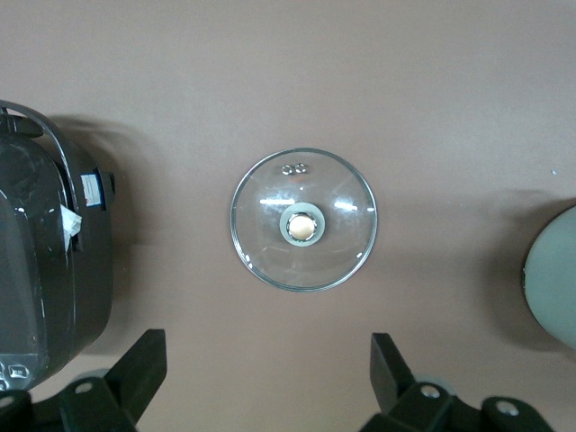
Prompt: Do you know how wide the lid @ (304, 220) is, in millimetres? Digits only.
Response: 239

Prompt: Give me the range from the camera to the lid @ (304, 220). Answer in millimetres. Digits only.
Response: 519

